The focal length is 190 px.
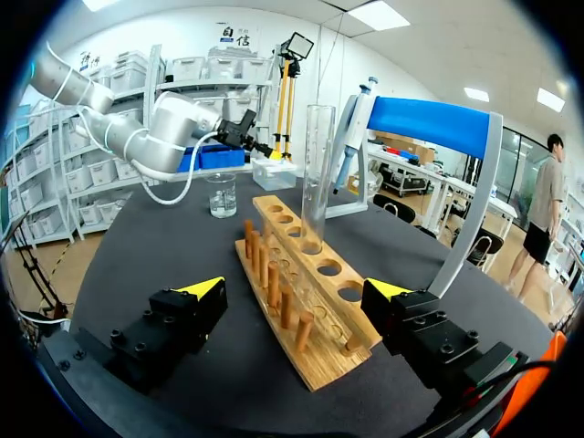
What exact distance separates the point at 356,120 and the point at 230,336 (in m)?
0.353

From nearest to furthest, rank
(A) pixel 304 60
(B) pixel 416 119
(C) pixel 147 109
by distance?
1. (B) pixel 416 119
2. (C) pixel 147 109
3. (A) pixel 304 60

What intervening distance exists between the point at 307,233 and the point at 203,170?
5.510 ft

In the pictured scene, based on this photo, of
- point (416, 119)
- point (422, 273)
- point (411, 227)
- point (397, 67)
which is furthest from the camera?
point (397, 67)

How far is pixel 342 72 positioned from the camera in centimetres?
231.7

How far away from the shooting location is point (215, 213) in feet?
1.257

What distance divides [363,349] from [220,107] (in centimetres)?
175.5

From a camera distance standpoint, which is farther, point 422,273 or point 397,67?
point 397,67

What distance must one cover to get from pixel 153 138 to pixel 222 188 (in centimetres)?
19.5

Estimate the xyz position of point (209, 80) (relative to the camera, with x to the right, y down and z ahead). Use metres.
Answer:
(-0.758, -1.158, 1.267)

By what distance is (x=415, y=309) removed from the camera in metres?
0.060

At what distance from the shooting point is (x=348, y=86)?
2.462 m

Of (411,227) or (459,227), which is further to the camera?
(459,227)

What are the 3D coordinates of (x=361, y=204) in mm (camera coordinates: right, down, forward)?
(166, -21, 467)

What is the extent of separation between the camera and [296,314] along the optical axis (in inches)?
7.33

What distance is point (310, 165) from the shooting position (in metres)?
0.138

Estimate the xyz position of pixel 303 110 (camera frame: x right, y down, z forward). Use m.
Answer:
(0.099, -1.368, 2.327)

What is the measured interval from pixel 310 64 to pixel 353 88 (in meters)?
0.867

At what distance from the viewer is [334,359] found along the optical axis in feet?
0.452

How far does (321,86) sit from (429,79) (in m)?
2.948

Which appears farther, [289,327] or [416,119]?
[416,119]

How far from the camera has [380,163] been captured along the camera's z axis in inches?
121.73

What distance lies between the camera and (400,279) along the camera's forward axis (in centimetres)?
25.4
